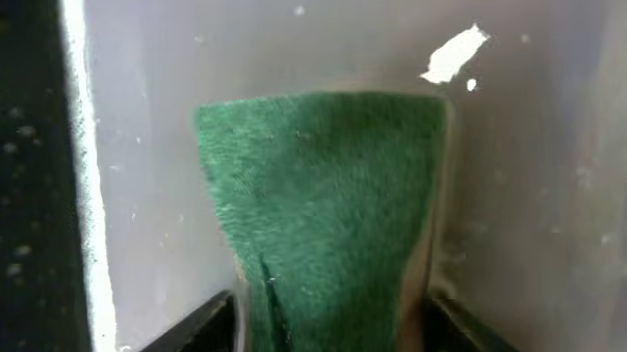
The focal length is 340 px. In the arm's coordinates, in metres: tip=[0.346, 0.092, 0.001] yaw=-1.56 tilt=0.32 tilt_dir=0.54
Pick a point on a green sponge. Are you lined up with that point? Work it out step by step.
Green sponge: at (319, 160)
Spot straight below the gripper: (329, 309)
Offset right in the picture ≈ 0.000 m
Offset up in the picture ≈ 0.043 m
Picture right, in the arm's axes = (cos(yaw), sin(yaw)) = (cos(-1.56), sin(-1.56)) = (0.011, -1.000)
Picture up, in the arm's axes = (-sin(yaw), cos(yaw)) = (1.000, 0.011)
Move = offset right * picture right + offset up * picture up = 0.000 * (0.011, -1.000) + 0.043 * (1.000, 0.011) = (0.043, 0.000) m
Goal = tip + move = (0.346, 0.092) + (0.043, 0.000) = (0.389, 0.092) m
Length of the move = sqrt(0.043^2 + 0.000^2) = 0.043 m
Lined up (within 0.02 m)? 0.043 >= 0.02, so no
